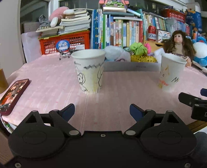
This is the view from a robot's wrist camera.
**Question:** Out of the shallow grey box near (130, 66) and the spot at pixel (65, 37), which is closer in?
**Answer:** shallow grey box near (130, 66)

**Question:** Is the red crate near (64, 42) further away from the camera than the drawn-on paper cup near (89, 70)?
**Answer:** yes

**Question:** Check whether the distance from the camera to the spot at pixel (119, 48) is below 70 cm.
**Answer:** yes

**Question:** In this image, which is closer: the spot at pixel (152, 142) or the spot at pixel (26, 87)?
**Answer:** spot at pixel (152, 142)

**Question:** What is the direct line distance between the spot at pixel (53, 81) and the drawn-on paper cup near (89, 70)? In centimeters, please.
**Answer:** 15.2

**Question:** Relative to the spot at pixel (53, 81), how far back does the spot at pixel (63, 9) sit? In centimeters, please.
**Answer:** 21.3

